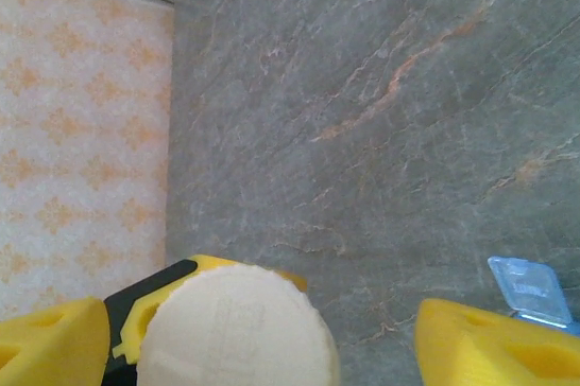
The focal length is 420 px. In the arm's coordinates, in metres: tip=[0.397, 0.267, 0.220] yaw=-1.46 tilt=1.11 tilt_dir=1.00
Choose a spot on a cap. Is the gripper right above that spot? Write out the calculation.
Cap: at (236, 347)
Where the gripper would land: (261, 318)
Gap right in the image ~ 0.004 m
Gap up in the image ~ -0.004 m
Image right, in the arm's axes = (cos(yaw), sin(yaw)) = (cos(-1.46), sin(-1.46)) = (0.111, -0.994)
Image up, in the arm's axes = (-sin(yaw), cos(yaw)) = (0.994, 0.111)
Move = gap right * image right + gap up * image up = 0.004 * (0.111, -0.994) + (-0.004) * (0.994, 0.111) = (-0.004, -0.004) m
Target = tip + move = (0.397, 0.267) + (-0.004, -0.004) = (0.393, 0.263) m
Distance to move = sqrt((-0.004)**2 + (-0.004)**2) = 0.006 m
Lined up (within 0.02 m)? 0.006 < 0.02, so yes
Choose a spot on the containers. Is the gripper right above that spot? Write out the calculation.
Containers: at (530, 291)
Where the gripper would land: (261, 318)
Gap right in the image ~ -0.020 m (measured parallel to the ground, though from here the point appears right of the landing spot)
Gap up in the image ~ -0.011 m (measured parallel to the ground, though from here the point appears above the landing spot)
Image right, in the arm's axes = (cos(yaw), sin(yaw)) = (cos(-1.46), sin(-1.46)) = (0.111, -0.994)
Image up, in the arm's axes = (-sin(yaw), cos(yaw)) = (0.994, 0.111)
Move = gap right * image right + gap up * image up = -0.020 * (0.111, -0.994) + (-0.011) * (0.994, 0.111) = (-0.013, 0.019) m
Target = tip + move = (0.397, 0.267) + (-0.013, 0.019) = (0.384, 0.286) m
Distance to move = sqrt((-0.013)**2 + 0.019**2) = 0.023 m
Lined up (within 0.02 m)? 0.023 >= 0.02, so no
